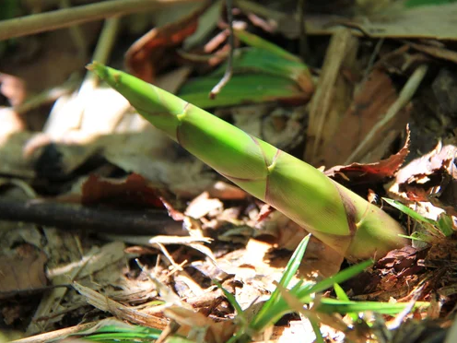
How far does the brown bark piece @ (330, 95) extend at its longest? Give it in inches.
About 3.9 inches.
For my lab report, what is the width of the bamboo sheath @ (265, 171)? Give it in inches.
About 1.1 inches.
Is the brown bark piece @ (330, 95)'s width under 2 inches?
Yes.
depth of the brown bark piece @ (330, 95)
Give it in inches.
About 18.3 inches.
